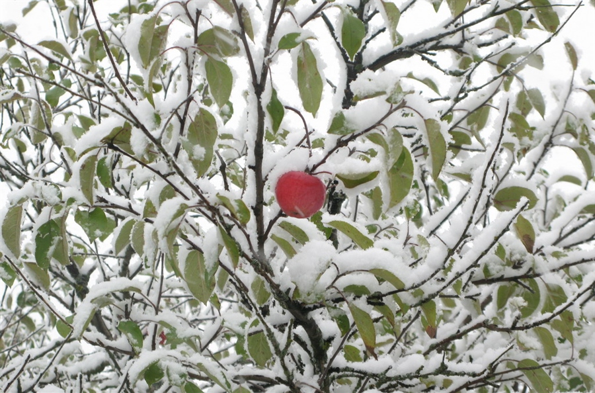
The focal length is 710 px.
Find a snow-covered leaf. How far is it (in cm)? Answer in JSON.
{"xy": [309, 79], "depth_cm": 86.7}
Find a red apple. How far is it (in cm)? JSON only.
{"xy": [300, 194], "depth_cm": 83.6}
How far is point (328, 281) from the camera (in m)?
0.907
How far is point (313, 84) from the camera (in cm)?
86.8
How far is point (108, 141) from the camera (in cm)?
86.7
